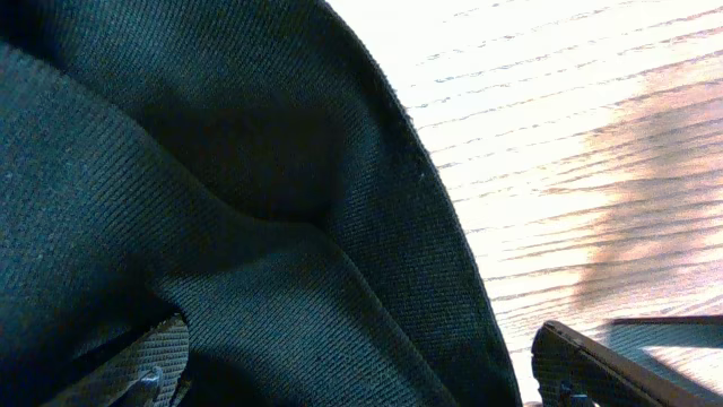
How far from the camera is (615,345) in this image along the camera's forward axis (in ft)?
0.55

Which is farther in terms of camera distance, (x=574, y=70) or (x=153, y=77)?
(x=574, y=70)

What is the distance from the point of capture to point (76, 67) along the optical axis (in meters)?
0.10

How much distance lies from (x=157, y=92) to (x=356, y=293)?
0.09 metres

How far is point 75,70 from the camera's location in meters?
0.10

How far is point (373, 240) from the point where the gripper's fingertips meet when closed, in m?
0.04

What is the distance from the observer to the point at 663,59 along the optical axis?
13.5 cm

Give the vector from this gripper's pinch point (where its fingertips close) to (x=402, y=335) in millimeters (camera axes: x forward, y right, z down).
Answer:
(28, 14, 10)

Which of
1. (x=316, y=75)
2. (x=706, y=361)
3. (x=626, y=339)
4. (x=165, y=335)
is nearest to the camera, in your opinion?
(x=165, y=335)

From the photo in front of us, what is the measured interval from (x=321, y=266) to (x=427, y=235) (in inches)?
1.42

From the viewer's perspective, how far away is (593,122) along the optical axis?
0.451ft

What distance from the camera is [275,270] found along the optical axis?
4.46 inches

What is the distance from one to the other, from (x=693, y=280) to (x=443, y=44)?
0.534 feet

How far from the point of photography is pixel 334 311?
0.376ft

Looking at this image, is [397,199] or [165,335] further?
[397,199]

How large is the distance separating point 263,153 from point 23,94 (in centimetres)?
5.8

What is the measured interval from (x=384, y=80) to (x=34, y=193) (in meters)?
0.10

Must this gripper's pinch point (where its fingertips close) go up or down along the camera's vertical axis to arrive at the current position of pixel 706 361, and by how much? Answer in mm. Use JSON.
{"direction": "down", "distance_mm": 45}

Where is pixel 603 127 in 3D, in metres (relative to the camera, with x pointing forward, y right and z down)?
(0.139, 0.092, -0.029)

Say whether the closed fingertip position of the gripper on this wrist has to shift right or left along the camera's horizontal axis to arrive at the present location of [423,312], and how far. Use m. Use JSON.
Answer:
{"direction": "right", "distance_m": 0.022}

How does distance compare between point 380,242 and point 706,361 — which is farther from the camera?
point 706,361

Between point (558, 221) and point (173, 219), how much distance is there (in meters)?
0.14

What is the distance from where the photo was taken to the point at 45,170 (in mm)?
87

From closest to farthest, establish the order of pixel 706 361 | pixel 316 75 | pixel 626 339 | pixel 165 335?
pixel 165 335 < pixel 316 75 < pixel 626 339 < pixel 706 361

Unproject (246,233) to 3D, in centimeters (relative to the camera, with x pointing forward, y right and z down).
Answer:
(11.4, -3.6, 0.9)

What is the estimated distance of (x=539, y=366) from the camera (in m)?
0.09

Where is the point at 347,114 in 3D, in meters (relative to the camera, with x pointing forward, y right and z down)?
(0.116, -0.005, -0.028)
